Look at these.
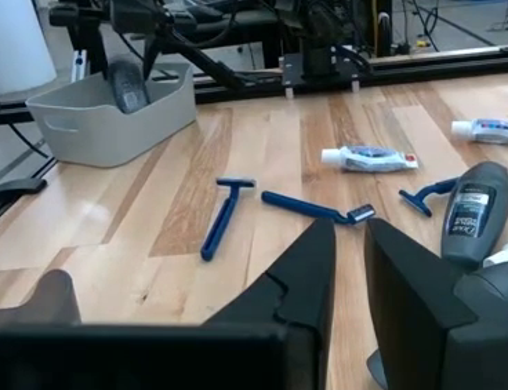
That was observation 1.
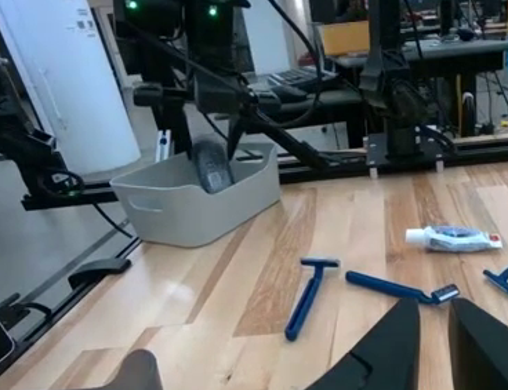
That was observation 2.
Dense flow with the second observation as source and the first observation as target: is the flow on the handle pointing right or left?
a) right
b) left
b) left

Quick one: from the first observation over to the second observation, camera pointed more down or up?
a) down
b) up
b) up

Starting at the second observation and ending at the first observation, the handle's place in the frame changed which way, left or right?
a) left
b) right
a) left

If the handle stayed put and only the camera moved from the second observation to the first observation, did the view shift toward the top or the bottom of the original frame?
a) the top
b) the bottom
b) the bottom

